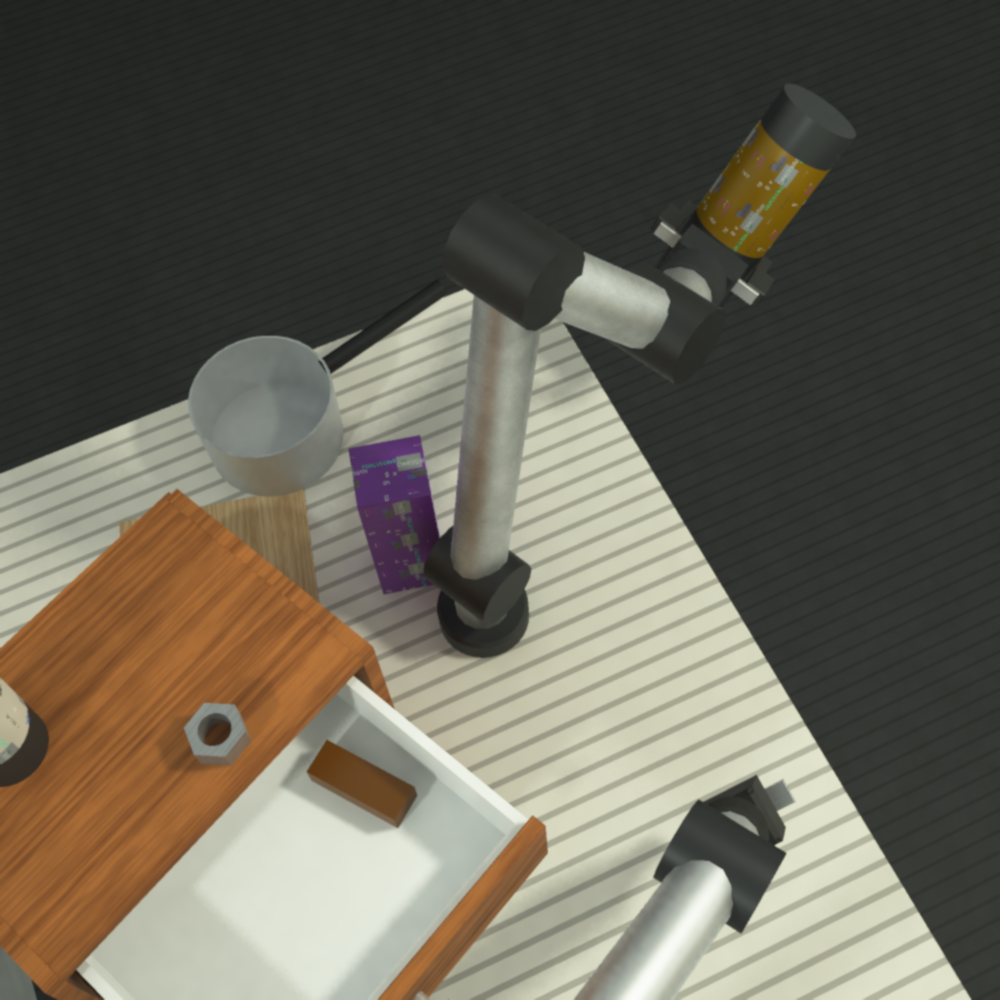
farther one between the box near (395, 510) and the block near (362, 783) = The box.
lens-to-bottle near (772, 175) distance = 4.5 feet.
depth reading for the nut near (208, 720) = 3.2 feet.
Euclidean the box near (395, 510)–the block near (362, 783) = 1.4 feet.
